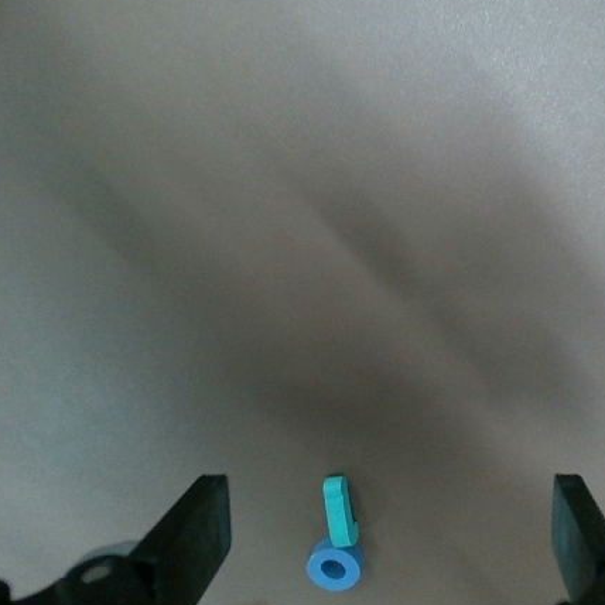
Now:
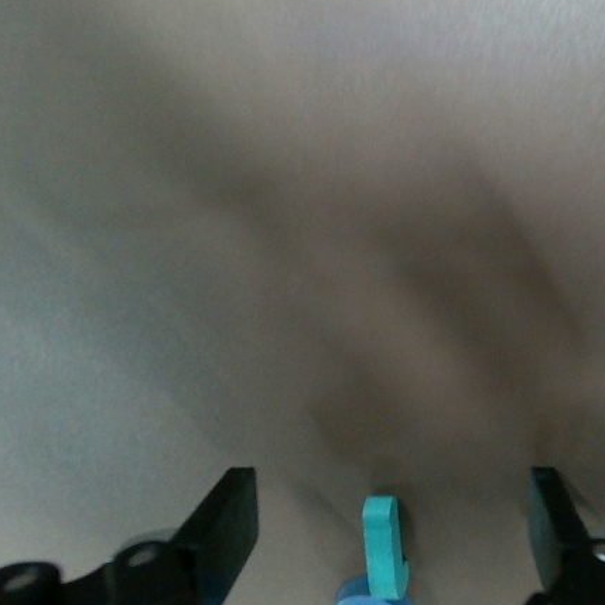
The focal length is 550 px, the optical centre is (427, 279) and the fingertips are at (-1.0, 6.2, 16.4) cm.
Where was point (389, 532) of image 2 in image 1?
[342, 500]
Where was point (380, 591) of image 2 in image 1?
[338, 542]
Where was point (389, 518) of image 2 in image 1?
[341, 491]
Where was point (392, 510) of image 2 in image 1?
[343, 486]
